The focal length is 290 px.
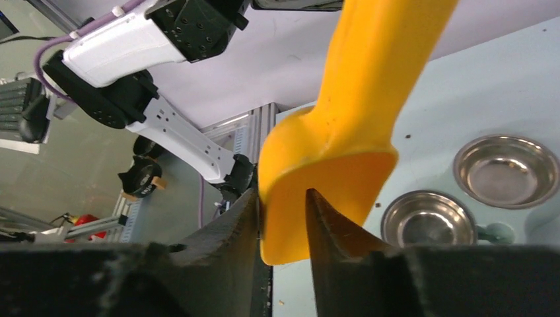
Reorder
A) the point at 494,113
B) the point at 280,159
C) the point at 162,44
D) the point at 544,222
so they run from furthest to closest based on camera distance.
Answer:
the point at 494,113, the point at 544,222, the point at 162,44, the point at 280,159

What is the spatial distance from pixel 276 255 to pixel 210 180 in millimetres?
423

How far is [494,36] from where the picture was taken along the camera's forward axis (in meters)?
0.66

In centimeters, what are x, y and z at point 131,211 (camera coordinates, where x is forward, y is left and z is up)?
(88.4, 47.1, -16.3)

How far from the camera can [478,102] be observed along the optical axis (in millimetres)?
561

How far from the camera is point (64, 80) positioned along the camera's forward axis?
36.1 cm

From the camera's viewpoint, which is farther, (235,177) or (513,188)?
(235,177)

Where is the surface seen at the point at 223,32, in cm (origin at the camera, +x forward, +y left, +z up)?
(24.0, 5.0, 10.7)

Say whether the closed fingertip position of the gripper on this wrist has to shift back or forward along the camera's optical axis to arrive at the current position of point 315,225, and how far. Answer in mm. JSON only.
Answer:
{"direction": "back", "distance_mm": 46}

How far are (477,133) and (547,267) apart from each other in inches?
23.78

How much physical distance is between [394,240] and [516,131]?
29.8cm

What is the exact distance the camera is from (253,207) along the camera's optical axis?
4.87 inches

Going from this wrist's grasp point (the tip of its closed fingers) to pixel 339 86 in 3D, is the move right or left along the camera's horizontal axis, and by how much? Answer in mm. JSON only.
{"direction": "right", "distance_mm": 19}

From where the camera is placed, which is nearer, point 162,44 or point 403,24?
point 403,24

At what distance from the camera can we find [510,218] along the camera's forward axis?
39.3 centimetres

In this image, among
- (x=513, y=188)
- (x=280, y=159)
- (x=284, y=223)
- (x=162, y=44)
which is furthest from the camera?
(x=513, y=188)

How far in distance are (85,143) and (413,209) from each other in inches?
48.43

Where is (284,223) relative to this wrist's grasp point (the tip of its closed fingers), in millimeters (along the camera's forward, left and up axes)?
(-8, -2, -14)

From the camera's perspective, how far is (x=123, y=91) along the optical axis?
1.324ft

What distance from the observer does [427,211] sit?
0.48 meters

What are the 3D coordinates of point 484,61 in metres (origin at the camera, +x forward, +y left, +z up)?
(0.605, -0.435, 0.209)

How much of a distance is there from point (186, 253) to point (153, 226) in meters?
0.82

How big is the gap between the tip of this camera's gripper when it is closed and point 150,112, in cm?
36.8

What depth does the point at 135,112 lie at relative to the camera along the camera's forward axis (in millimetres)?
419

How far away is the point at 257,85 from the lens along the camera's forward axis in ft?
2.64

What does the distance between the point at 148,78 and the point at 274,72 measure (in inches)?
15.40
